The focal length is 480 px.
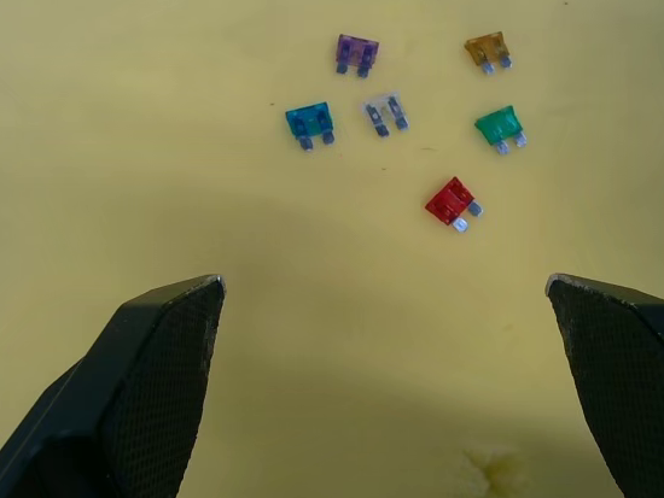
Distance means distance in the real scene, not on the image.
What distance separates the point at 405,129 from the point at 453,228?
0.164 feet

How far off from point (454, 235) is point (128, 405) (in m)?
0.16

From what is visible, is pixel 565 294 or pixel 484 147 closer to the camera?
pixel 565 294

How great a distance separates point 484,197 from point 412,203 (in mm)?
32

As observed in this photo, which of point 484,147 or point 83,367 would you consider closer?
point 83,367

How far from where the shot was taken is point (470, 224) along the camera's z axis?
199 mm

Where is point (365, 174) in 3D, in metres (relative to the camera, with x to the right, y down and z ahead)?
(0.014, -0.032, 0.206)

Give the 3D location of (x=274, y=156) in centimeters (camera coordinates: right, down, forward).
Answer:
(-2.5, -4.0, 20.8)

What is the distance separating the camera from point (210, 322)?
9.6 centimetres

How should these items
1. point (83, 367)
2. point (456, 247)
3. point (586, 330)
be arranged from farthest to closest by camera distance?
point (456, 247), point (586, 330), point (83, 367)

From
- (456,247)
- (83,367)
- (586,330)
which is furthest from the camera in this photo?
(456,247)

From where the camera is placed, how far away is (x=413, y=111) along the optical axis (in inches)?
8.57

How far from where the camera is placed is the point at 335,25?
233 millimetres

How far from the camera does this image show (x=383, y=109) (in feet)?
0.70

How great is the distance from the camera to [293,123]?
0.21m

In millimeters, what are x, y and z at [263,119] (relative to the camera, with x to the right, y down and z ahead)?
(-30, -58, 215)

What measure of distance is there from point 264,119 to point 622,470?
185 millimetres

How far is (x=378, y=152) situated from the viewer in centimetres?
21.0

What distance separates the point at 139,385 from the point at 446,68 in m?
0.21

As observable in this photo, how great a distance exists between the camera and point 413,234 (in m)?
0.20

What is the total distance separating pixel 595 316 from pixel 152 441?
76 mm

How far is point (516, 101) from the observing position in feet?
0.72

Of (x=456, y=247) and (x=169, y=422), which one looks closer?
(x=169, y=422)
